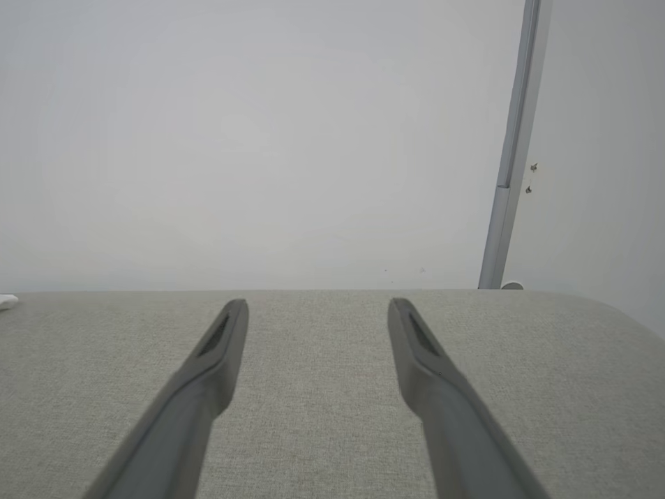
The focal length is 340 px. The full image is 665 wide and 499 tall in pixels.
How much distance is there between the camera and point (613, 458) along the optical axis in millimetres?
240

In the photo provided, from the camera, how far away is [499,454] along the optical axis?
0.06 m

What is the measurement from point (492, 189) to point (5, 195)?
2.633ft

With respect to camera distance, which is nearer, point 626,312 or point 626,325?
point 626,325

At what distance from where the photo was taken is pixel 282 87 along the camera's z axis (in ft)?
1.63

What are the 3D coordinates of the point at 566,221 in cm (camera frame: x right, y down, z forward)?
(41.5, -5.0, 63.4)

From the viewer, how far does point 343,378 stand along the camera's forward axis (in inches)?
11.80

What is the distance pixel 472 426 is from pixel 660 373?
387 mm

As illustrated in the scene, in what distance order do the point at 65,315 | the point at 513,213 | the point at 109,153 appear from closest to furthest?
the point at 65,315 < the point at 109,153 < the point at 513,213

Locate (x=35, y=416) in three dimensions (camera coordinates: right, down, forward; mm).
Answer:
(-240, 137, 258)

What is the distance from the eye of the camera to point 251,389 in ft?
0.94

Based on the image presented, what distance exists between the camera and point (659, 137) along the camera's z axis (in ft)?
1.91

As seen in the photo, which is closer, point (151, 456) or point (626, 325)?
point (151, 456)

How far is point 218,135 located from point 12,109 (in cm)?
31.5

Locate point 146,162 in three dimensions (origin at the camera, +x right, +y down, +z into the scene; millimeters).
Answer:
(-292, -136, 522)

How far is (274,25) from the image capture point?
465mm

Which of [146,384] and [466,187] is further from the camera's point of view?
[466,187]

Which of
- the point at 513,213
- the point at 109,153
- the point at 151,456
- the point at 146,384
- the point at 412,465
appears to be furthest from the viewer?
the point at 513,213

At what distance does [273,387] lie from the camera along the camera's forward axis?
0.29 meters

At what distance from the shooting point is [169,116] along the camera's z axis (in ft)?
1.64

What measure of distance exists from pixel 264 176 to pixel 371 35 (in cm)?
25.1

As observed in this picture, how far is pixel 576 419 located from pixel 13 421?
1.454 ft

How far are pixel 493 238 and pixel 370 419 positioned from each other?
462mm
